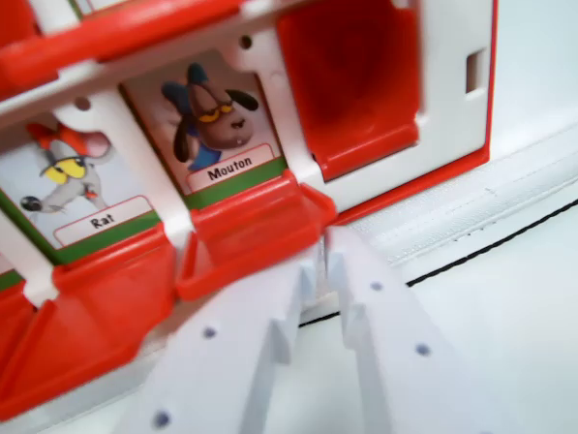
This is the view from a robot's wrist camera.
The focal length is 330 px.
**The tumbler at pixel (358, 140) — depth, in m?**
No tumbler visible.

**Camera distance of pixel (512, 84), in m?**
0.091 m.

**Which is nearer in depth, pixel (85, 159) or the pale white tabletop at pixel (517, 294)?**
Pixel (85, 159).

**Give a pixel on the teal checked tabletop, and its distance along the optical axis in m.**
Not visible.

